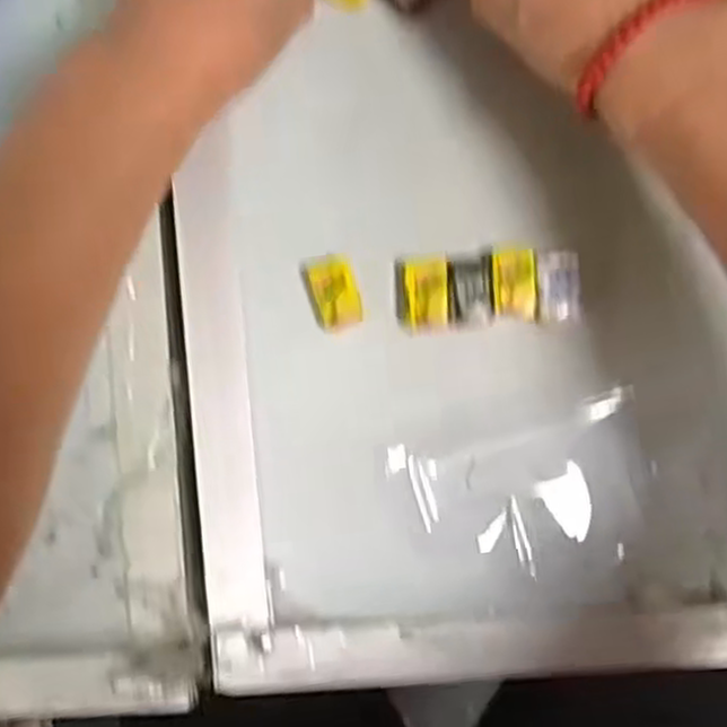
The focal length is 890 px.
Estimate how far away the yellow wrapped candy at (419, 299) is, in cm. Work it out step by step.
Opposite edges: (423, 258), (423, 331)
True size ≈ 2.9 cm
Size in pixels = 331 − 258 = 73 px
Distance = focal length × true size / size in pixels = 890 × 2.9 / 73 = 35.4 cm
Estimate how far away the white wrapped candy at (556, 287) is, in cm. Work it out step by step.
Opposite edges: (559, 250), (560, 324)
True size ≈ 2.9 cm
Size in pixels = √((560 − 559)² + (324 − 250)²) = 74 px
Distance = focal length × true size / size in pixels = 890 × 2.9 / 74 = 34.9 cm
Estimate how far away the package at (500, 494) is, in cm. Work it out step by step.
Opposite edges: (386, 474), (647, 474)
True size ≈ 10.5 cm
Size in pixels = 647 − 386 = 261 px
Distance = focal length × true size / size in pixels = 890 × 10.5 / 261 = 35.8 cm
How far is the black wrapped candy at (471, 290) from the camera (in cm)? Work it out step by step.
Opposite edges: (469, 255), (474, 326)
True size ≈ 2.8 cm
Size in pixels = √((474 − 469)² + (326 − 255)²) = 71 px
Distance = focal length × true size / size in pixels = 890 × 2.8 / 71 = 35.1 cm
